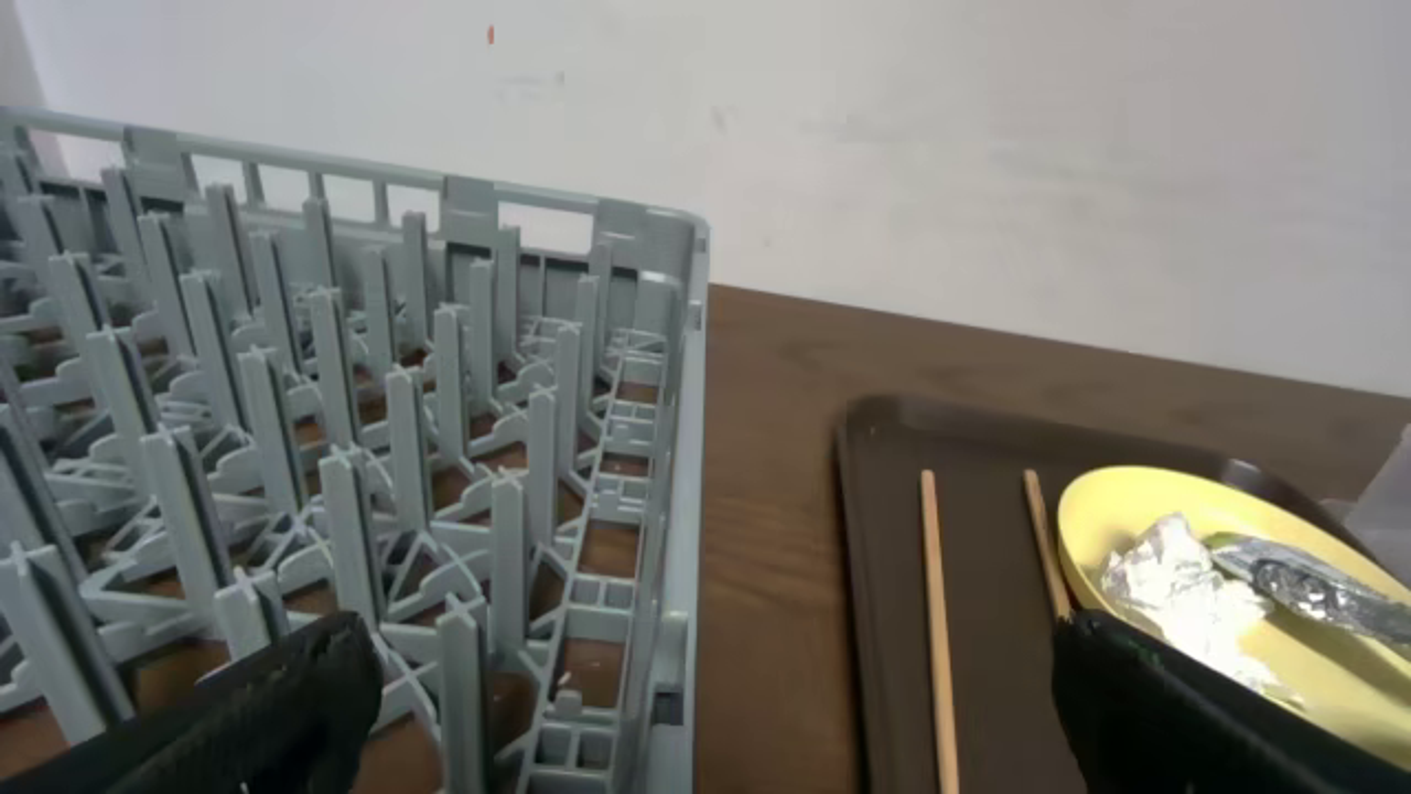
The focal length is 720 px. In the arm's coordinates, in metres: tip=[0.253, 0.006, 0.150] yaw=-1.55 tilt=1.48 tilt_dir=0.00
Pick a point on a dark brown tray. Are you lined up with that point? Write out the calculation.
Dark brown tray: at (905, 433)
Going straight down, the gripper lands: below the image
Offset right in the image ≈ 0.148 m
Offset up in the image ≈ 0.305 m
Image right, in the arm's axes = (cos(yaw), sin(yaw)) = (cos(-1.55), sin(-1.55)) = (0.021, -1.000)
Image up, in the arm's axes = (-sin(yaw), cos(yaw)) = (1.000, 0.021)
Move = offset right × image right + offset up × image up = 0.148 × (0.021, -1.000) + 0.305 × (1.000, 0.021) = (0.308, -0.142) m
Target = tip + move = (0.253, 0.006) + (0.308, -0.142) = (0.561, -0.136) m
Distance to move = √(0.308² + (-0.142)²) = 0.339 m
Lined up (within 0.02 m)? 0.339 ≥ 0.02, so no
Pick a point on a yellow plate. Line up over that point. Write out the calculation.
Yellow plate: at (1350, 680)
Going straight down, the gripper lands: below the image
Offset right in the image ≈ 0.325 m
Offset up in the image ≈ 0.147 m
Image right, in the arm's axes = (cos(yaw), sin(yaw)) = (cos(-1.55), sin(-1.55)) = (0.021, -1.000)
Image up, in the arm's axes = (-sin(yaw), cos(yaw)) = (1.000, 0.021)
Move = offset right × image right + offset up × image up = 0.325 × (0.021, -1.000) + 0.147 × (1.000, 0.021) = (0.154, -0.322) m
Target = tip + move = (0.253, 0.006) + (0.154, -0.322) = (0.407, -0.316) m
Distance to move = √(0.154² + (-0.322)²) = 0.357 m
Lined up before moving (within 0.02 m)? 0.357 ≥ 0.02, so no
